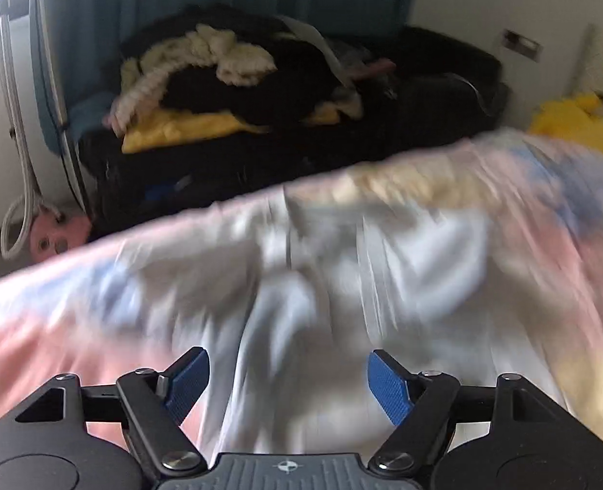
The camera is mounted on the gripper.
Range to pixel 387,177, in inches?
20 inches
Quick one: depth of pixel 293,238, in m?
0.39 meters
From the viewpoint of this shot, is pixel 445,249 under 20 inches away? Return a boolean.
True
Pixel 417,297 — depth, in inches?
13 inches
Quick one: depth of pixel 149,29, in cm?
101 centimeters
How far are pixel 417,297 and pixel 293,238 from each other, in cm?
14 centimeters
